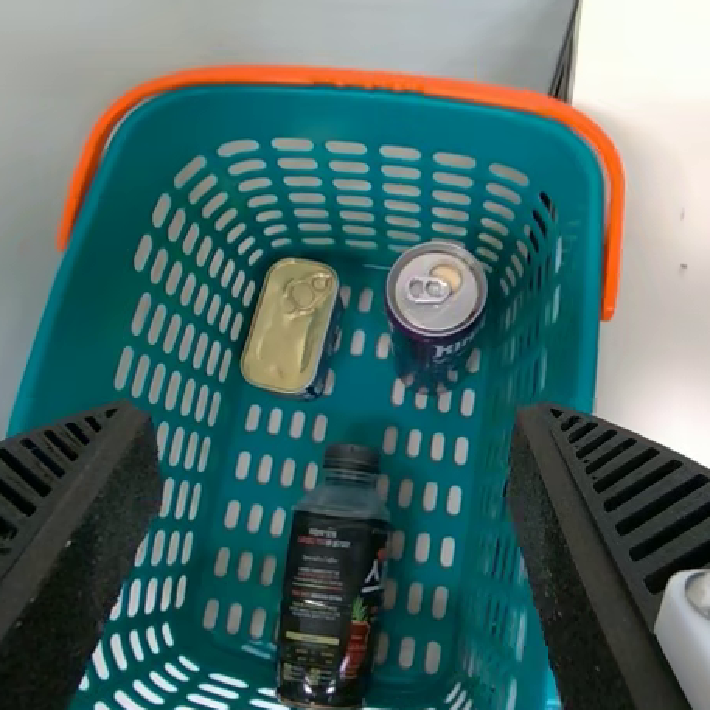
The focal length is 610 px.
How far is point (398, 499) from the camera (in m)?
0.45
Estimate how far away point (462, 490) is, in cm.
45.1
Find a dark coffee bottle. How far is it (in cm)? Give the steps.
Pixel: (334, 598)
Endpoints: (284, 571), (380, 584)
Size in pixels = sqrt((380 - 284)**2 + (584 - 571)**2) = 97 px
Actual size ~ 6.1 cm
Depth = focal length * actual size / size in pixels = 610 * 6.1 / 97 = 38.4 cm
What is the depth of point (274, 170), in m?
0.41
